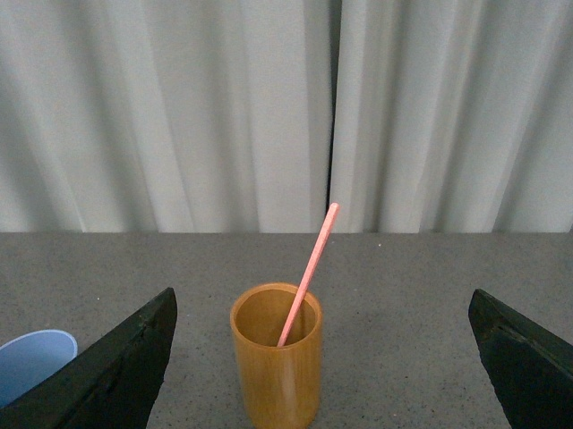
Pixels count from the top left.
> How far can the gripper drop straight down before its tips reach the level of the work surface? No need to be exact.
280 mm.
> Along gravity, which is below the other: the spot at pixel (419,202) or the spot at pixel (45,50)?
The spot at pixel (419,202).
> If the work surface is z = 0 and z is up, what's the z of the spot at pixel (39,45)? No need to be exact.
325 mm.
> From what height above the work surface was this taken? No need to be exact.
348 mm.
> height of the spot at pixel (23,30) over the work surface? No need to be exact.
345 mm.
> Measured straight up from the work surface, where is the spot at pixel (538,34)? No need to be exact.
330 mm.
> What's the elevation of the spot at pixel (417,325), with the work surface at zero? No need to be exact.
0 mm.
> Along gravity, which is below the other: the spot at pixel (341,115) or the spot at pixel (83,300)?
The spot at pixel (83,300).
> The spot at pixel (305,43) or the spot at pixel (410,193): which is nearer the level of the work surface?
The spot at pixel (410,193).
